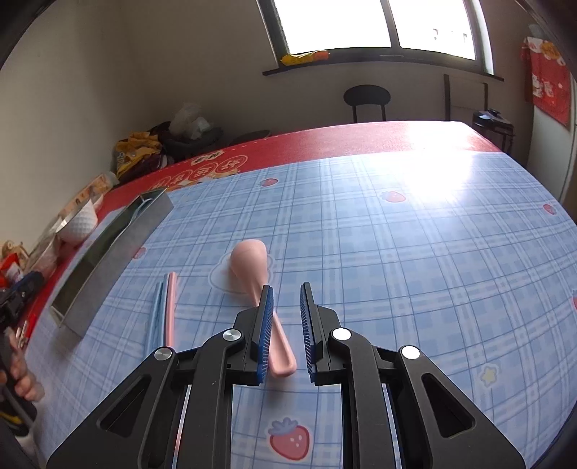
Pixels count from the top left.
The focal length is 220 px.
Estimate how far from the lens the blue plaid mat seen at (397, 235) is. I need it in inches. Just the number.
7.5
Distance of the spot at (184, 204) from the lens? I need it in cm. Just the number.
35.5
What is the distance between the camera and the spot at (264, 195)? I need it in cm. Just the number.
30.3
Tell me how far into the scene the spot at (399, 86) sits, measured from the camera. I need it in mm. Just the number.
884
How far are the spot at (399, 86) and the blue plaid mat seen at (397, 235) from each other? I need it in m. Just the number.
1.204
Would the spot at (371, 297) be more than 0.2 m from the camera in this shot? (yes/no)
no
